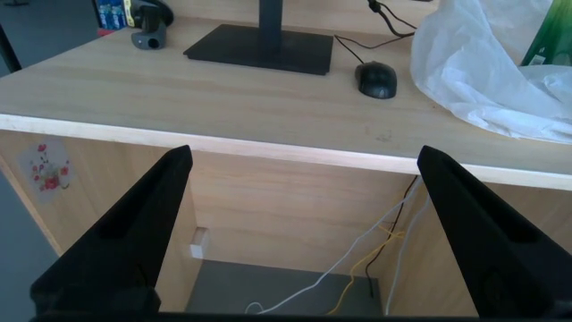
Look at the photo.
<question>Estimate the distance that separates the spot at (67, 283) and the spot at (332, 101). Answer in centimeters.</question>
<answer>33.5 cm.</answer>
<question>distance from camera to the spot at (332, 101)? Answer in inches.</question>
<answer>14.3 in.</answer>
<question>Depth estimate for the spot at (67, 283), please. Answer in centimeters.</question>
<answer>6.3 cm.</answer>
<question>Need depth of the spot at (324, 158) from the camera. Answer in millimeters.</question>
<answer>289 mm.</answer>
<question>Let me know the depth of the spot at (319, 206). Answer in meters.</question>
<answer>0.949 m.</answer>
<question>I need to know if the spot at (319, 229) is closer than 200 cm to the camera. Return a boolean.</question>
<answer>True</answer>
